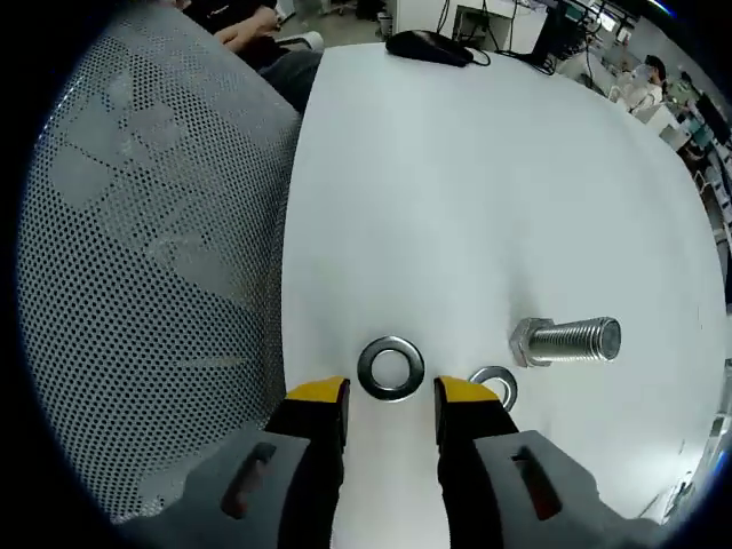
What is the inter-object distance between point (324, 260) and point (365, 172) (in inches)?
2.65

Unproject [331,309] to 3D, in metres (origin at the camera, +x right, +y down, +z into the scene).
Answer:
(-0.027, 0.019, 0.129)

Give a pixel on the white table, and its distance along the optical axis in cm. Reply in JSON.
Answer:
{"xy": [482, 195], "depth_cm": 14.8}

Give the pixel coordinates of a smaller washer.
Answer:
(494,386)

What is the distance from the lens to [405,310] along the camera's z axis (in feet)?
0.42

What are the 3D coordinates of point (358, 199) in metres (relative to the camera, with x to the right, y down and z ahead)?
(-0.014, -0.047, 0.148)

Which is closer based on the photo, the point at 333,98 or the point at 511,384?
the point at 511,384

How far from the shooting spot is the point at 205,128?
10.2 cm

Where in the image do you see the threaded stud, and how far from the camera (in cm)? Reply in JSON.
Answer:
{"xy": [566, 339], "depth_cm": 8.7}

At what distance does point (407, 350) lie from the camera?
0.12 metres

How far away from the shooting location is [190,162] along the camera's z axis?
0.10 m

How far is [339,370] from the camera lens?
12.0 cm

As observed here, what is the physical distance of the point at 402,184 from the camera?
0.15 m

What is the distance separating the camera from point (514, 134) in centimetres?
16.9

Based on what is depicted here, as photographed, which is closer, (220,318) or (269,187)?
(220,318)

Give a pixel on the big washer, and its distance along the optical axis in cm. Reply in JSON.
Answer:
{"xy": [390, 368], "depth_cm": 11.9}

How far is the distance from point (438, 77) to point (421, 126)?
105mm

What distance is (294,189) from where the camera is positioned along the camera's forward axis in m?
0.15

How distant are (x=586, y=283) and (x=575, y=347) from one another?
8.5cm

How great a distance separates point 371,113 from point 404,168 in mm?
71

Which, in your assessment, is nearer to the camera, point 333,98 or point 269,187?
point 269,187
